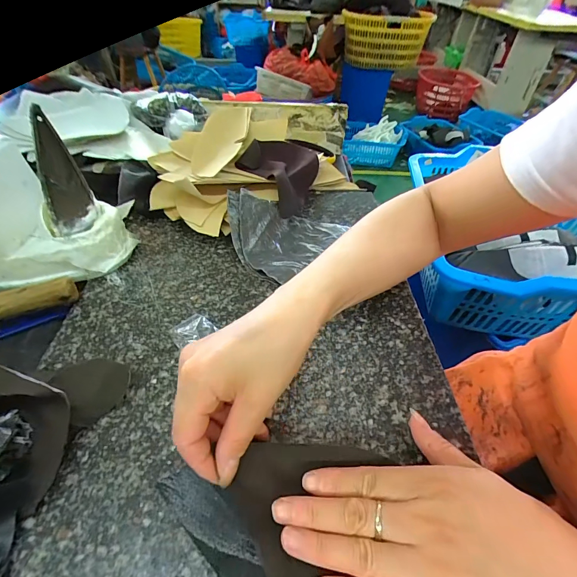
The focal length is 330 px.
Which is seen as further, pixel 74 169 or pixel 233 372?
pixel 74 169

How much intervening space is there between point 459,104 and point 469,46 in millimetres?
315

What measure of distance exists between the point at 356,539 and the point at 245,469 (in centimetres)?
7.7

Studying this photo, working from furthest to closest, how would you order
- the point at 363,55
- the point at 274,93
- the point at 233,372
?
1. the point at 274,93
2. the point at 363,55
3. the point at 233,372

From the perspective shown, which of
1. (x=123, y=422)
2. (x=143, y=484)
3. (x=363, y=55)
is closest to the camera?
(x=143, y=484)

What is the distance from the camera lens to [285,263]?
37.3 cm

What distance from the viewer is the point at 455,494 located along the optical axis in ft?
0.635

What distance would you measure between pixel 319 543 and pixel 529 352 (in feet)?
0.965

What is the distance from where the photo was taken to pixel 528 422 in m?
0.287

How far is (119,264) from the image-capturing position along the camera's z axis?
36.1 centimetres

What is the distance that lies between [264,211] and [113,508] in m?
0.305

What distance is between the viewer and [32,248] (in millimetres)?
325

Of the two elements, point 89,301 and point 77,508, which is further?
point 89,301

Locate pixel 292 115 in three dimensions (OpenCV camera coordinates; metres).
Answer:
(0.007, -0.299, 0.575)

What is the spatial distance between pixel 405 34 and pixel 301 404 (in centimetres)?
194.3

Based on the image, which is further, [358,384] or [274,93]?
[274,93]

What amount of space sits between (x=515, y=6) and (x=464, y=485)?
91.22 inches

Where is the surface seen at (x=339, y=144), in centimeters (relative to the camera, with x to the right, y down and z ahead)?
(9.4, -26.7, 61.5)

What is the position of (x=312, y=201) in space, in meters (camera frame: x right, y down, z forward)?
(0.035, -0.124, 0.477)

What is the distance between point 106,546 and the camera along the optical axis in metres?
0.198

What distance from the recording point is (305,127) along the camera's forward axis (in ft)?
1.929

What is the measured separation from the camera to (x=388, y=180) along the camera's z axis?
6.604 feet

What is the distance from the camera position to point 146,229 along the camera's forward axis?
1.369ft
